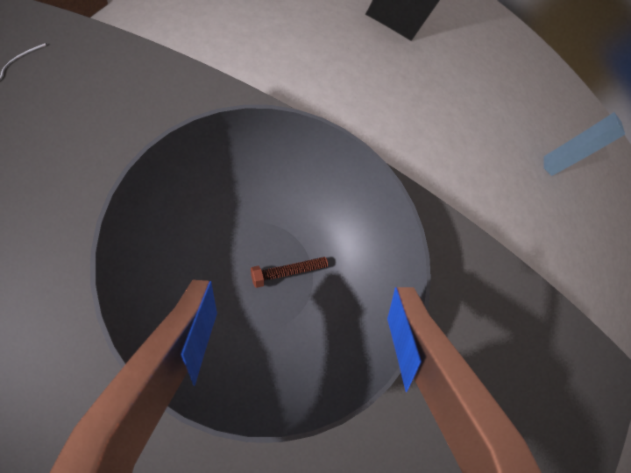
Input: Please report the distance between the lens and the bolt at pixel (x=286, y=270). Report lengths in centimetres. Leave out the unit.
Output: 21.2
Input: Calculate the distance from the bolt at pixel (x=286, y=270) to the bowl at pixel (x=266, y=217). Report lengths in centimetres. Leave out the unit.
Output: 4.3
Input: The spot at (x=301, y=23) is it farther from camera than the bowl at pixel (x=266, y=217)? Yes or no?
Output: yes
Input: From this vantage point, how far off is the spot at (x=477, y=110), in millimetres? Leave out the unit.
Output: 1757
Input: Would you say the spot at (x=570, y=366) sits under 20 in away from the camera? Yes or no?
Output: yes
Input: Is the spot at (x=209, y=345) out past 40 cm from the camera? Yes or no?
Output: no
